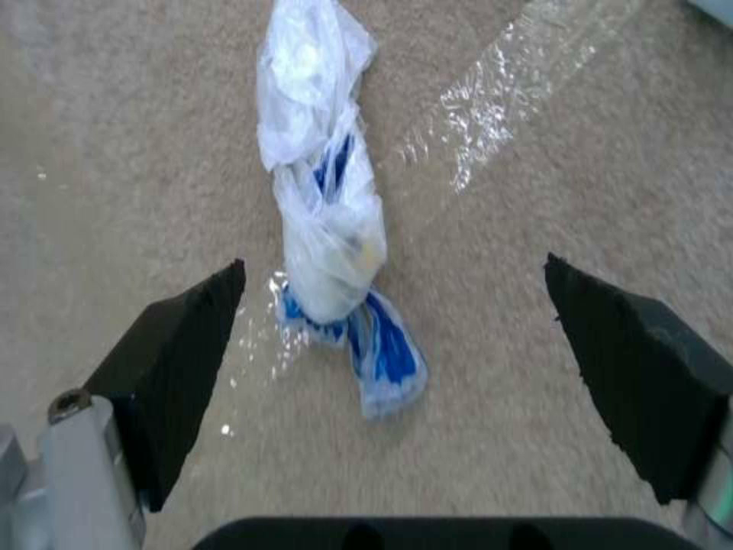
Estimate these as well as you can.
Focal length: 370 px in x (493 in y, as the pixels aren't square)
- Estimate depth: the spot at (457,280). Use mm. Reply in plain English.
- The depth at the spot at (457,280) is 229 millimeters.
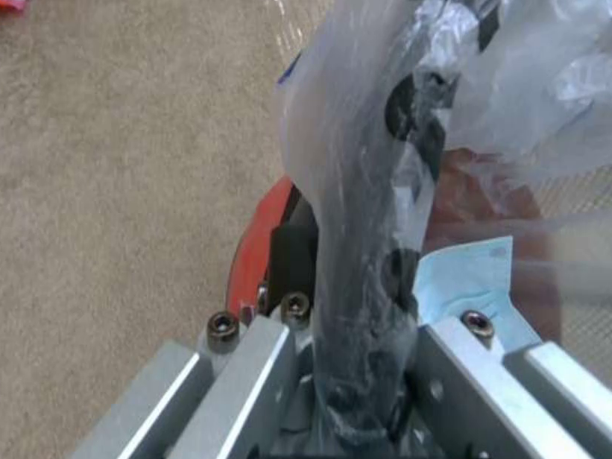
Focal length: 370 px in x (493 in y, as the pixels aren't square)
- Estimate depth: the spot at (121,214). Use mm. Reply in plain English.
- The depth at the spot at (121,214) is 388 millimeters.
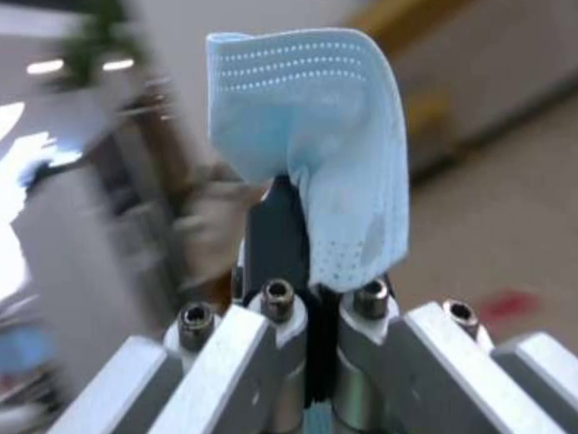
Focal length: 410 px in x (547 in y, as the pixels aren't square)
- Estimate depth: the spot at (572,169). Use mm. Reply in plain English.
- The depth at the spot at (572,169) is 1371 millimeters.
